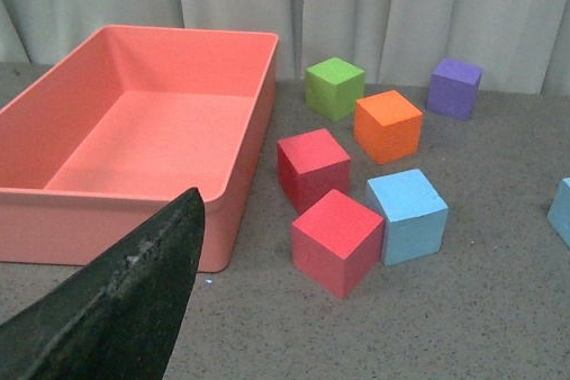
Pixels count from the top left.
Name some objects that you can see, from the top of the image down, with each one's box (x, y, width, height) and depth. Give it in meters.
- green cube: [306, 57, 59, 64]; 0.605 m
- purple cube: [427, 58, 56, 62]; 0.632 m
- orange cube: [354, 90, 69, 74]; 0.527 m
- pink cube: [278, 128, 73, 86]; 0.460 m
- light blue cube: [365, 169, 84, 96]; 0.406 m
- pink cube: [292, 190, 91, 109]; 0.379 m

